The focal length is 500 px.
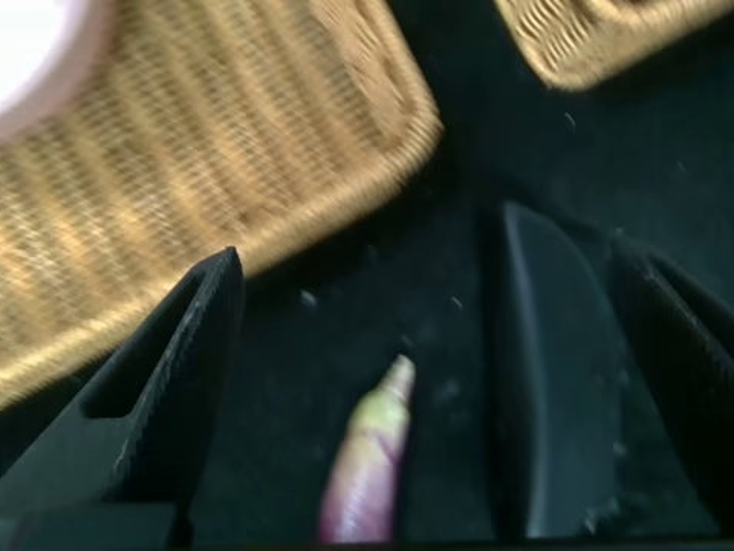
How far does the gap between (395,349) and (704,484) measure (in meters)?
0.189

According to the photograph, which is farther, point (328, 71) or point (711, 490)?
point (328, 71)

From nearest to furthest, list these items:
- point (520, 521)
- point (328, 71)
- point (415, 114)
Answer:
point (415, 114) < point (520, 521) < point (328, 71)

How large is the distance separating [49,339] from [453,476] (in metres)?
0.217

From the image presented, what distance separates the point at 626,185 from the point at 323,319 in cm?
19.1

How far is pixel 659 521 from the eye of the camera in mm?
271

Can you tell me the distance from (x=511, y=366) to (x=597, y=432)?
0.053 metres

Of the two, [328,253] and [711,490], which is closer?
[711,490]

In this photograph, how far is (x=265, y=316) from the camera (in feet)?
0.857

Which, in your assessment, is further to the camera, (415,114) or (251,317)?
(251,317)

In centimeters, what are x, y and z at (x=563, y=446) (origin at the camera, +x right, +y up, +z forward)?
(9.5, -8.3, 23.6)

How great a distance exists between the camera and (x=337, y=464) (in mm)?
260

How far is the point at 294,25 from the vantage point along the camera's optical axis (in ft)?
0.859

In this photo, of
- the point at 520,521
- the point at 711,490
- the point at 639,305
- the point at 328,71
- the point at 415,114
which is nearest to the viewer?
the point at 711,490

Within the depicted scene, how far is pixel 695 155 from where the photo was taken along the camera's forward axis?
287mm

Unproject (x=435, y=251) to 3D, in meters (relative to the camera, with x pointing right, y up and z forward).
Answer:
(0.037, 0.013, 0.271)

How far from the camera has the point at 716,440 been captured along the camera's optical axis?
0.079 m

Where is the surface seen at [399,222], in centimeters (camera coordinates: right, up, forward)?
(1.8, 2.9, 27.0)

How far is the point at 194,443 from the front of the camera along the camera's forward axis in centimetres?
9.2

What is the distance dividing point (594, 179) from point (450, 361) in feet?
0.440

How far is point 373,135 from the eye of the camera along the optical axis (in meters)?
0.263

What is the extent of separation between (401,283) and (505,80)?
13.1 cm

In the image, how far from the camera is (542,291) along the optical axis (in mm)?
240
